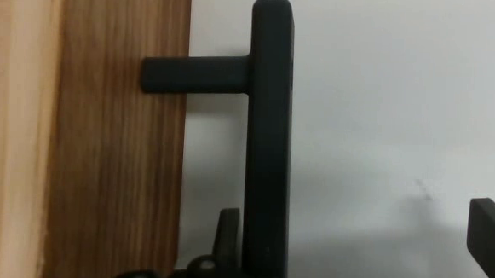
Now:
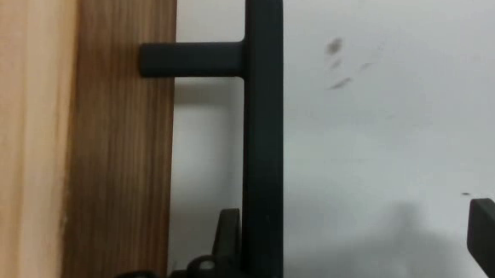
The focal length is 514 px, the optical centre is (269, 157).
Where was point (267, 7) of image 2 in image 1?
moved
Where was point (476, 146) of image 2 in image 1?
out of view
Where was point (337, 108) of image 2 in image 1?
out of view
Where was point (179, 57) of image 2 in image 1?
moved
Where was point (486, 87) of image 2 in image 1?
out of view
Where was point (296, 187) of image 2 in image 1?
out of view
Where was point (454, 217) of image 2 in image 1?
out of view
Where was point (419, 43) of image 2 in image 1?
out of view
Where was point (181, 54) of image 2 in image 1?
moved
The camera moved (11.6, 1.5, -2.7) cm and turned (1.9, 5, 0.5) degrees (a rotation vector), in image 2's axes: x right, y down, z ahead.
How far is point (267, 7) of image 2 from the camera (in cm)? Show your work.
In image 1: it moved, so can't triangulate
Estimated depth: about 17.8 cm
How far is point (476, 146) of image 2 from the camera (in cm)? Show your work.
In image 1: out of view, so can't triangulate
Estimated depth: about 23.6 cm
